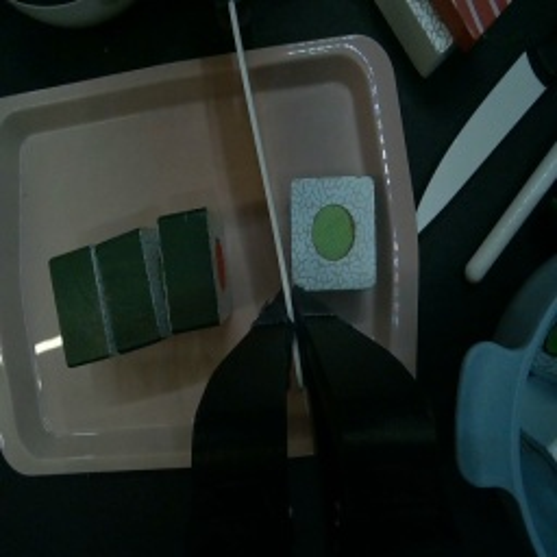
<question>please estimate depth for the surface at 497,281
A rough figure will do.</question>
<answer>About 15 centimetres.</answer>
<question>What's the depth to the surface at 242,379? A rough figure will do.</question>
<answer>About 8 centimetres.</answer>
<question>i need the depth for the surface at 490,538
A rough figure will do.</question>
<answer>About 15 centimetres.</answer>
<question>camera to the surface at 251,212 distance pls
A rough figure will do.</question>
<answer>About 16 centimetres.</answer>
<question>I'd like the distance from the camera to the surface at 314,497. A rough figure will do.</question>
<answer>About 16 centimetres.</answer>
<question>distance camera the surface at 18,105
A rough figure will do.</question>
<answer>About 17 centimetres.</answer>
<question>How far is the surface at 288,157 from where the picture was taken? A rough figure will do.</question>
<answer>About 16 centimetres.</answer>
